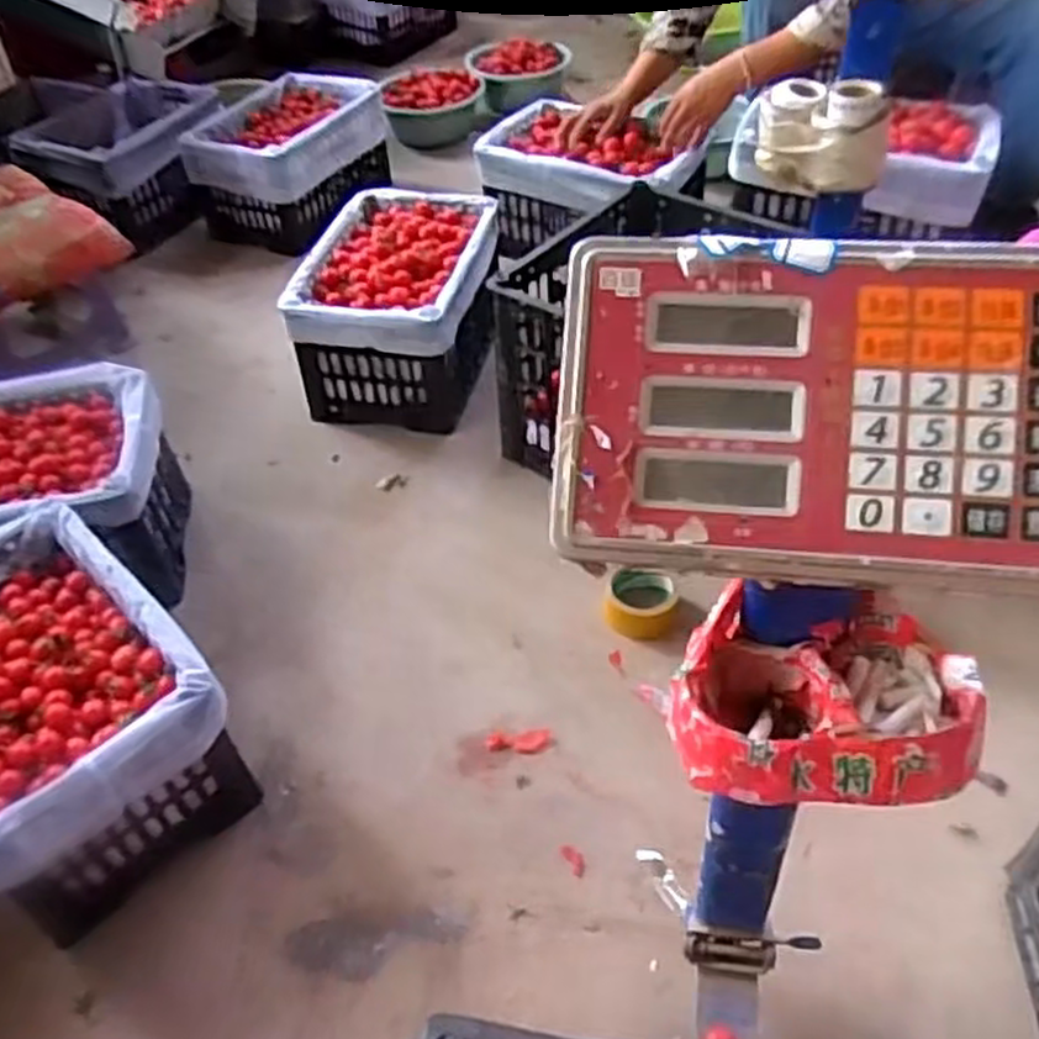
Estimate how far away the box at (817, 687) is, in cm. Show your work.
Edges: (665, 703), (987, 703)
True span ≈ 16.9 cm
Apparent span = 987 - 665 = 322 px
Focal length ≈ 930 px
Distance from the camera = focal length × true span / apparent span = 930 × 16.9 / 322 = 48.8 cm
